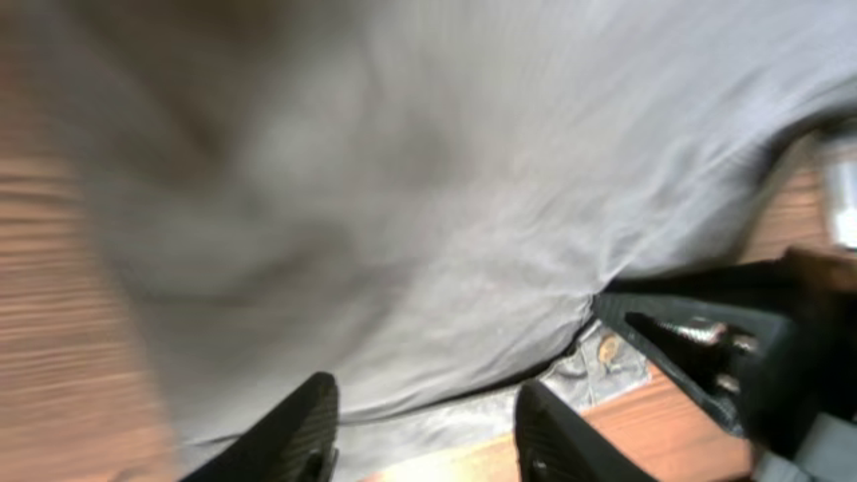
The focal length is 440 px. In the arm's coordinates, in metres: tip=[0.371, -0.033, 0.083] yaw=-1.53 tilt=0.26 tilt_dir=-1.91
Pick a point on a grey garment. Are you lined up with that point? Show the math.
Grey garment: pixel (384, 172)
Spot straight below the gripper: (371, 207)
Gap right in the image ≈ 0.006 m
Gap up in the image ≈ 0.014 m
Image right, in the arm's axes = (cos(yaw), sin(yaw)) = (cos(-1.53), sin(-1.53)) = (0.041, -0.999)
Image up, in the arm's axes = (-sin(yaw), cos(yaw)) = (0.999, 0.041)
Move = gap right * image right + gap up * image up = 0.006 * (0.041, -0.999) + 0.014 * (0.999, 0.041) = (0.014, -0.005) m
Goal = tip + move = (0.371, -0.033) + (0.014, -0.005) = (0.385, -0.038) m
Length of the move = sqrt(0.014^2 + (-0.005)^2) = 0.015 m
Lined up (within 0.02 m)? 0.015 < 0.02, so yes
